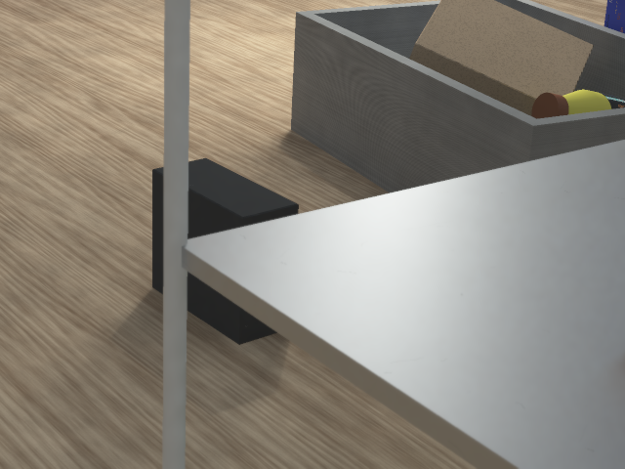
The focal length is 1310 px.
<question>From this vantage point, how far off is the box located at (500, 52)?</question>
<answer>about 1.194m</answer>
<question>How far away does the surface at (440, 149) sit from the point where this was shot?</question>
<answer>about 1.079m</answer>
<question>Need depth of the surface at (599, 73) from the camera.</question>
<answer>about 1.267m</answer>
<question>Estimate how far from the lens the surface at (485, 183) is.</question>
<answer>about 0.639m</answer>
